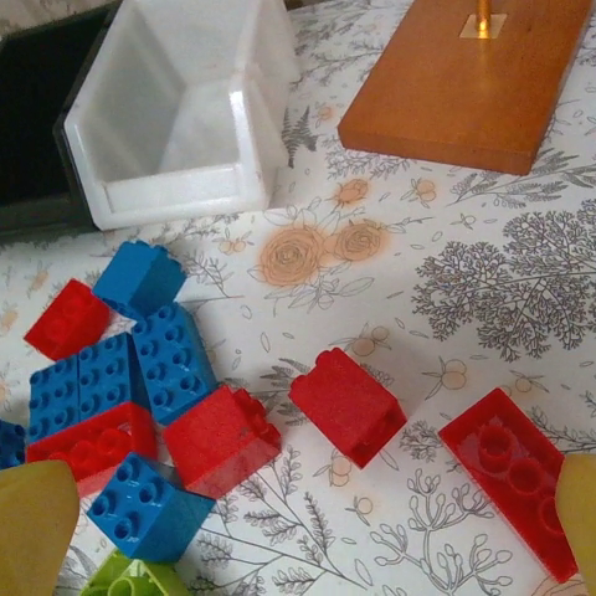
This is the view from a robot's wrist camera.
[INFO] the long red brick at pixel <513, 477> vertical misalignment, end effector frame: Down 6.6 centimeters
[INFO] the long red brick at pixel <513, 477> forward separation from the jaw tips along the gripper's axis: 6.6 centimeters
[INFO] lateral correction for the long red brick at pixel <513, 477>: Right 7.5 centimeters
